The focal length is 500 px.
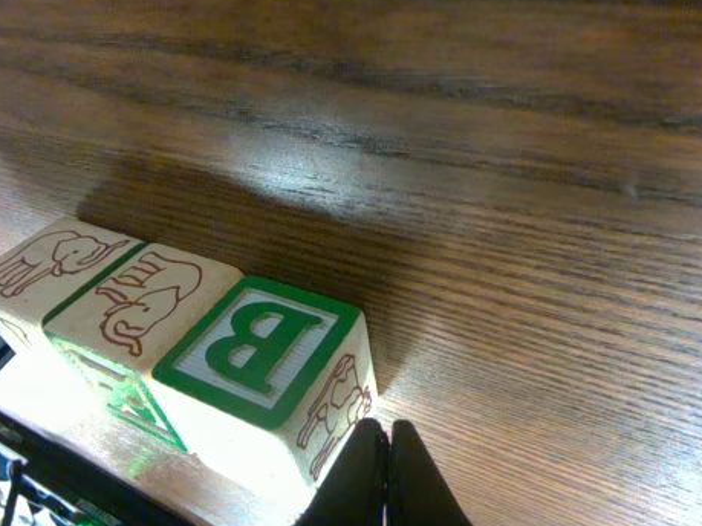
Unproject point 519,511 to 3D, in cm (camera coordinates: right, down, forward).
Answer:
(4.0, 6.0, 11.6)

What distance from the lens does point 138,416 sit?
0.110 meters

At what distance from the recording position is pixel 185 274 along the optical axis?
0.110 meters

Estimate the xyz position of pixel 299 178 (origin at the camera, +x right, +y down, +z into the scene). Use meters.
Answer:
(-0.009, -0.014, 0.085)

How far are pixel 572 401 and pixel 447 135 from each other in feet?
0.170

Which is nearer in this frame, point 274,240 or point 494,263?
point 494,263

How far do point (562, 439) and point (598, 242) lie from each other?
4.7cm

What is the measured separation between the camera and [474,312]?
0.272 feet

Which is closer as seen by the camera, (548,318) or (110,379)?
(548,318)

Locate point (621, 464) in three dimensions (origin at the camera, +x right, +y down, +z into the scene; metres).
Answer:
(0.050, 0.037, 0.087)

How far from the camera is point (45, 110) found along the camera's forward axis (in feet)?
0.369

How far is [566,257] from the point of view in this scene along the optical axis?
0.220ft

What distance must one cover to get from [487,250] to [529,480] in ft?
0.204

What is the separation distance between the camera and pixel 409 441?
81 millimetres

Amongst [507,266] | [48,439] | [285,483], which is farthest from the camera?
[48,439]

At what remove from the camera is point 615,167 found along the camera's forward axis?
5.6 centimetres

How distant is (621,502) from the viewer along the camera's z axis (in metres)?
0.094

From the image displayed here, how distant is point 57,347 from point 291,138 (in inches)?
2.68

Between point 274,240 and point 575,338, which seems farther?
point 274,240

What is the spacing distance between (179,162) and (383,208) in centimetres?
4.5

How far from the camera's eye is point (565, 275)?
6.9 centimetres

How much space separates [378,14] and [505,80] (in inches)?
0.69

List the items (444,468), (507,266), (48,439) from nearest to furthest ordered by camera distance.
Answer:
1. (507,266)
2. (444,468)
3. (48,439)
